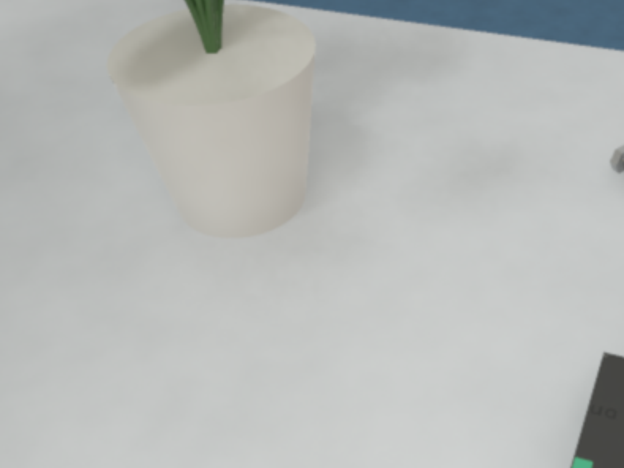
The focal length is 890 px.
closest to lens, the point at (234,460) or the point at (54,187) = point at (234,460)
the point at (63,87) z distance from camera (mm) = 681
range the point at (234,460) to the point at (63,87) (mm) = 369
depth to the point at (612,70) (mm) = 637
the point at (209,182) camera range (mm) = 497
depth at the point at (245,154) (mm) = 483
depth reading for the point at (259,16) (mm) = 525
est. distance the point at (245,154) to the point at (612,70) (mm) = 305
